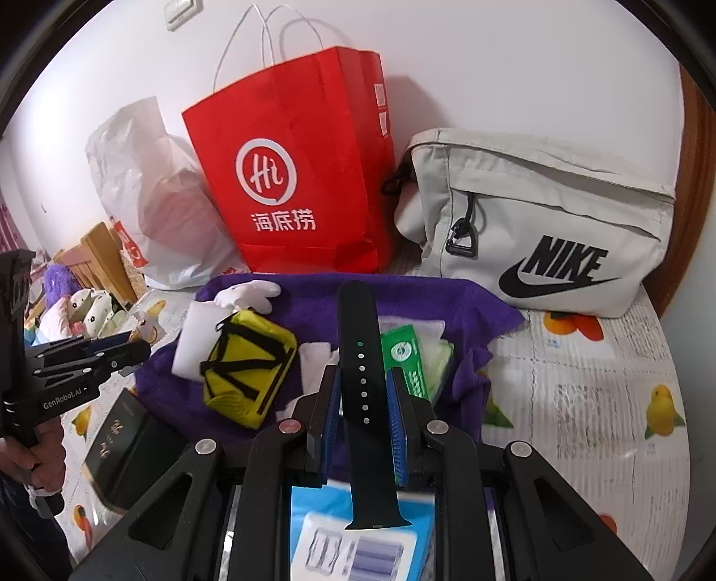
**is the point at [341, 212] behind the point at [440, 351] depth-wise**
yes

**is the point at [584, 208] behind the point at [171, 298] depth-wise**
no

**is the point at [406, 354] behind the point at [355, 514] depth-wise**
yes

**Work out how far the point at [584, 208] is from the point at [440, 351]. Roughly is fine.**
approx. 199 mm

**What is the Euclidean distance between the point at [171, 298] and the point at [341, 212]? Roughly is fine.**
approx. 349 mm

